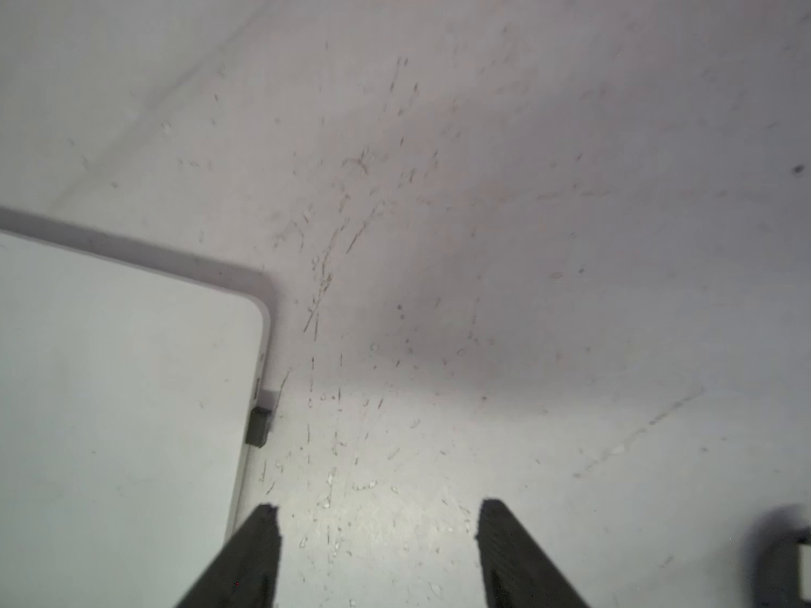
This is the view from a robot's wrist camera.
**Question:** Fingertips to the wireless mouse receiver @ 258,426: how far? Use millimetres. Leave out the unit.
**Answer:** 73

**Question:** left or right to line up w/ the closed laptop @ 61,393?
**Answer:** left

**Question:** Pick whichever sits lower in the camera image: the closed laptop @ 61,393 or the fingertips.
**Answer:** the fingertips

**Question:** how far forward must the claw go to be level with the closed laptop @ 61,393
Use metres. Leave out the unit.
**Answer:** 0.062

